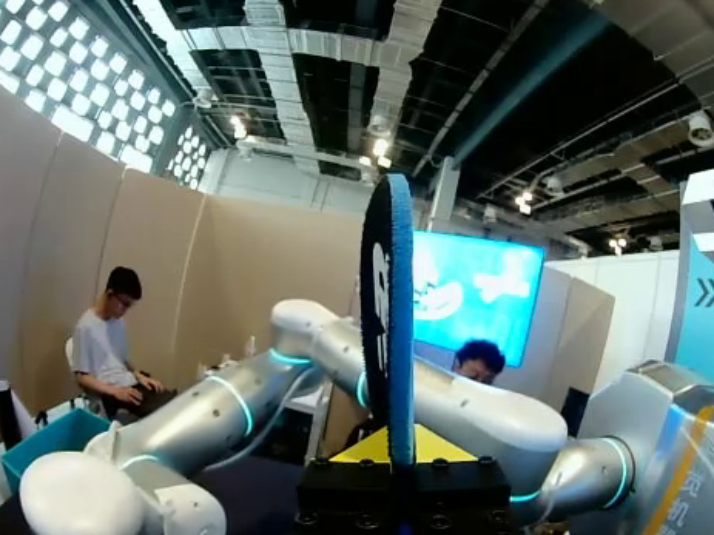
Operator: Using depth, how far is the spot at <147, 387> from the spot at <179, 329>?
Robot: 1.05 m
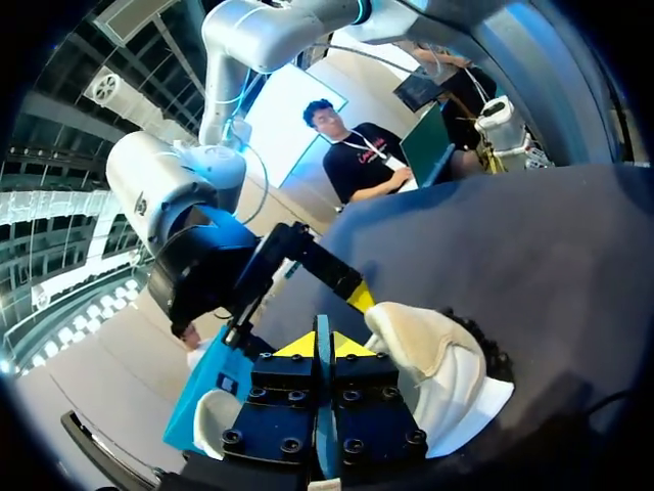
Operator: Using depth, how far is the spot at <357, 366> from the spot at <484, 108>?
Robot: 1.77 m
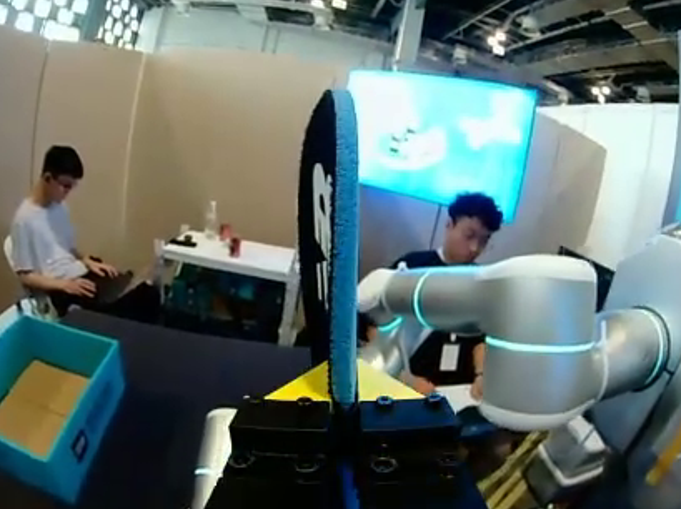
Operator: Using depth, how far is the spot at <160, 112> from the spot at <588, 107>?
Robot: 3.82 m
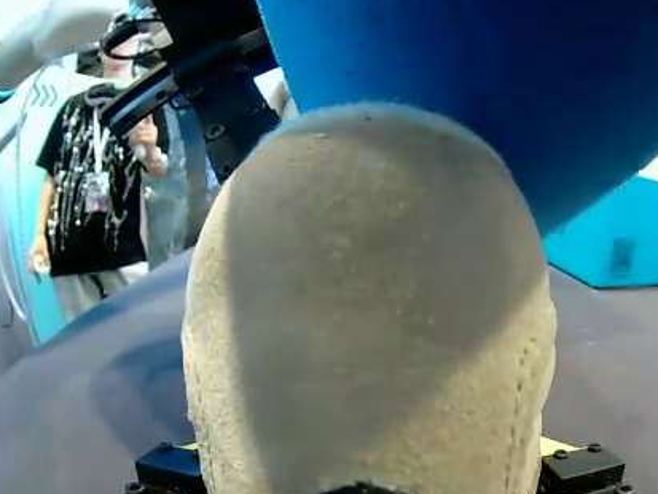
Operator: Using depth, how far is the spot at <582, 380> from the spot at <622, 287>?
Robot: 0.24 m
